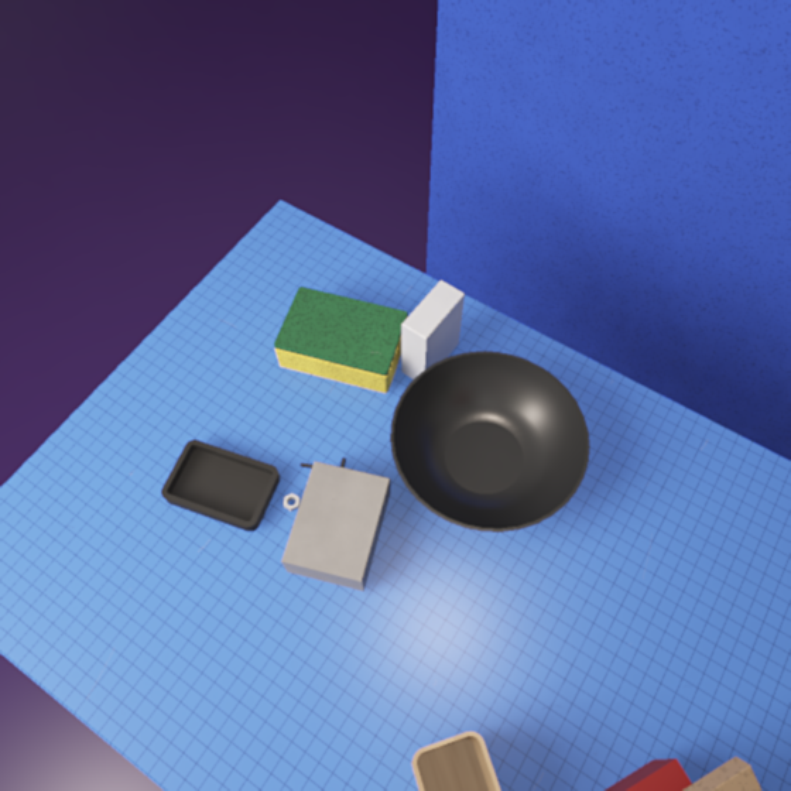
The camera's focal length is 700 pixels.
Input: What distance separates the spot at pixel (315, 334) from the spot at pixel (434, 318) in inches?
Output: 4.7 in
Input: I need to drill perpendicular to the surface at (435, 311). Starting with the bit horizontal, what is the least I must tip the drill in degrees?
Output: 89 degrees
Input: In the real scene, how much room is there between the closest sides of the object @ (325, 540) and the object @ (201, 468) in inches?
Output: 1.3 in
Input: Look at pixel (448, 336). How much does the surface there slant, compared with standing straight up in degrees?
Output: 0 degrees
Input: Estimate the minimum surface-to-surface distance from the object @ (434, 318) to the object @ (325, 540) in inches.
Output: 4.5 in
